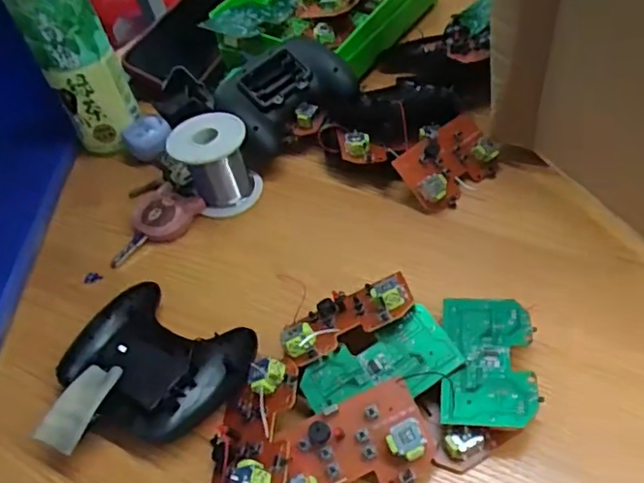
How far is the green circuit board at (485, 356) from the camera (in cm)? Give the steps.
Edges: (489, 298), (490, 428)
True size ~ 7.9 cm
Size in pixels = sqrt((490 - 489)**2 + (428 - 298)**2) = 130 px
Focal length ~ 590 px
Depth = focal length * true size / size in pixels = 590 * 7.9 / 130 = 35.9 cm
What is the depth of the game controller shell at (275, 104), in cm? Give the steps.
Edges: (242, 149), (352, 71)
True size ~ 12.3 cm
Size in pixels = sqrt((352 - 242)**2 + (149 - 71)**2) = 135 px
Depth = focal length * true size / size in pixels = 590 * 12.3 / 135 = 53.8 cm
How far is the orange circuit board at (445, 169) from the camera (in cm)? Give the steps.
Edges: (412, 193), (484, 135)
True size ~ 7.7 cm
Size in pixels = sqrt((484 - 412)**2 + (193 - 135)**2) = 92 px
Depth = focal length * true size / size in pixels = 590 * 7.7 / 92 = 49.4 cm
